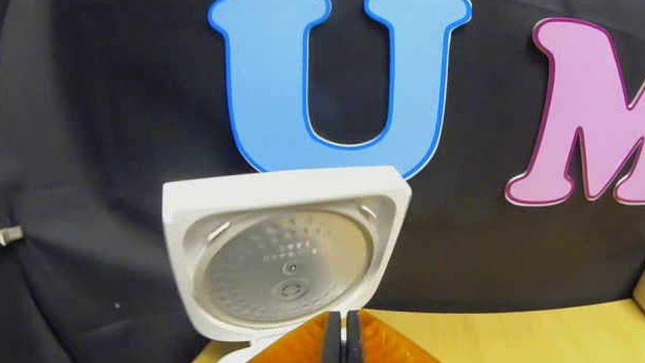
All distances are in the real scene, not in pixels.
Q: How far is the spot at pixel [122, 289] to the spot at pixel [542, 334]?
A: roughly 89.8 cm
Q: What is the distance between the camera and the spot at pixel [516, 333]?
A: roughly 54.5 cm
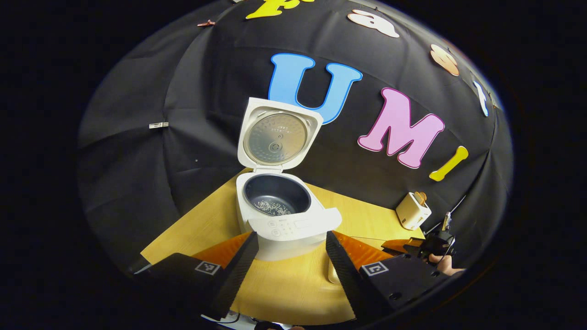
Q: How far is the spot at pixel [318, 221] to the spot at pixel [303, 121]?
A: roughly 31.9 cm
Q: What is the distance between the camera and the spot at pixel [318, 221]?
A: roughly 30.1 cm
